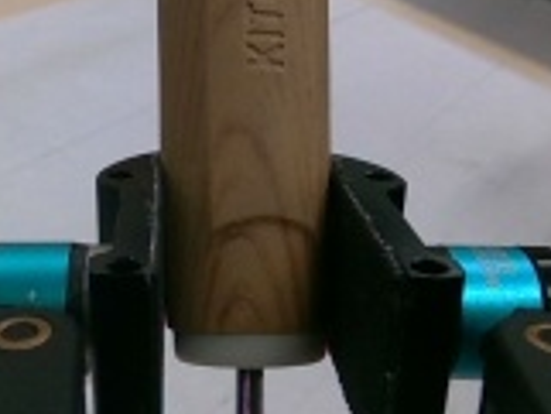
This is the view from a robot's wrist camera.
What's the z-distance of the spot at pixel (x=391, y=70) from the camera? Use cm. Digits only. 58.9
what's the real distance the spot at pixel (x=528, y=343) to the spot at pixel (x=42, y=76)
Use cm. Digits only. 41.4
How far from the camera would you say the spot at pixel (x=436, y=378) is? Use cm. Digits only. 7.3
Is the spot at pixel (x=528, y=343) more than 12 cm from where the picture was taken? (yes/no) no
